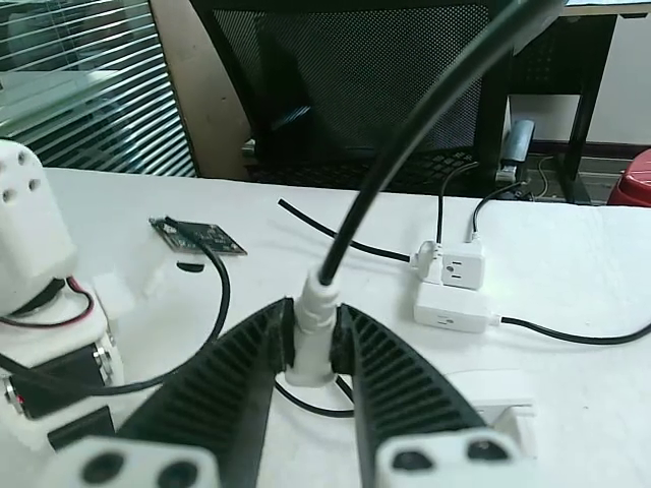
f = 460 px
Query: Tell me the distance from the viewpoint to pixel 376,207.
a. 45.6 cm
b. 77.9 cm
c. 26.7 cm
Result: a
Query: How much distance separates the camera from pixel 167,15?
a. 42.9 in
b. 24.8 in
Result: a
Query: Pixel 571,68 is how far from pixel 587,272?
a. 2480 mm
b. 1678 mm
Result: b
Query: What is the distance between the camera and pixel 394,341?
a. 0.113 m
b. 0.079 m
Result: a
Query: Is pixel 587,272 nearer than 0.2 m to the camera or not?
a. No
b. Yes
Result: a
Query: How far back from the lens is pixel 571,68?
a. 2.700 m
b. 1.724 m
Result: b
